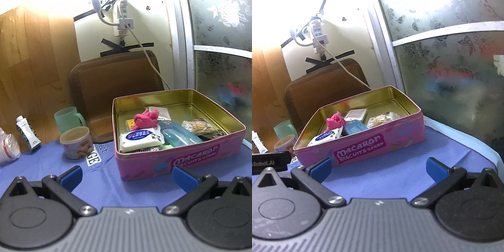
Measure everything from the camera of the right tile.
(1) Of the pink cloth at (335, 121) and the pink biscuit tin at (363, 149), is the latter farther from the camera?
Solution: No
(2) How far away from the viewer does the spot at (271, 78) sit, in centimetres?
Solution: 45.9 centimetres.
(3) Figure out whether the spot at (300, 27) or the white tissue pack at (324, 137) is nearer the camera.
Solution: The white tissue pack at (324, 137) is nearer the lens.
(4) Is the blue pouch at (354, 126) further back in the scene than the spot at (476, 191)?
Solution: Yes
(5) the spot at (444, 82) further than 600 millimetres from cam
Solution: No
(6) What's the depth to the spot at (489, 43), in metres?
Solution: About 0.225 metres.
